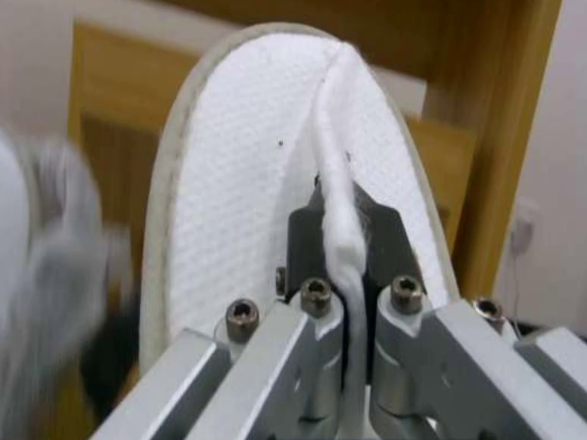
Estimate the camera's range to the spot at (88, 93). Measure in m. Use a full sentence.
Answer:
The spot at (88, 93) sits 0.481 m from the camera.
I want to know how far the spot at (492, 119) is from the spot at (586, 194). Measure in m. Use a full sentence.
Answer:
The Euclidean distance from the spot at (492, 119) to the spot at (586, 194) measures 0.986 m.
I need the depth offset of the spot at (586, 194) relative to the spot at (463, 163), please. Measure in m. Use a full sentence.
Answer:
The depth of the spot at (586, 194) exceeds that of the spot at (463, 163) by 0.715 m.
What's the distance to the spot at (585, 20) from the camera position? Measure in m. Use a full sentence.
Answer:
The estimated depth of the spot at (585, 20) from the camera is 1.144 m.
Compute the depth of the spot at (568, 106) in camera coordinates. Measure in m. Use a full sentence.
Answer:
The camera is separated from the spot at (568, 106) by 1.198 m.
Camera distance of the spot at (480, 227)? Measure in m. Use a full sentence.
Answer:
The camera's distance to the spot at (480, 227) comes out to 0.584 m.
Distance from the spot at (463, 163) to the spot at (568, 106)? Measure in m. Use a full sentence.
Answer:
The spot at (463, 163) lies at a distance from the spot at (568, 106) of about 0.966 m.
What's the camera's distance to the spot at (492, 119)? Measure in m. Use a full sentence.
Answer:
Along the camera's viewing axis, the spot at (492, 119) is 0.596 m out.
